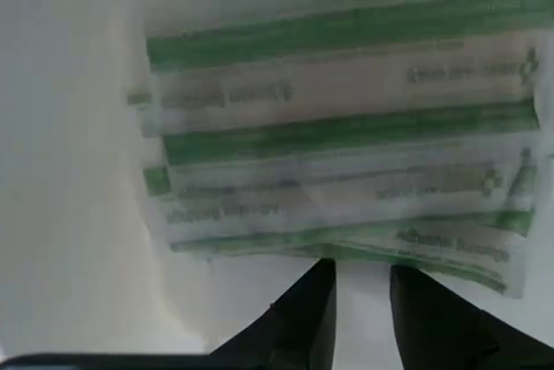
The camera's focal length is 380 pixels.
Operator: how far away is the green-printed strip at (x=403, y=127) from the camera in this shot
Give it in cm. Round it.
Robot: 9cm
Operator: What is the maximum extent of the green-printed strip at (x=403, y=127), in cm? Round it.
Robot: 9cm
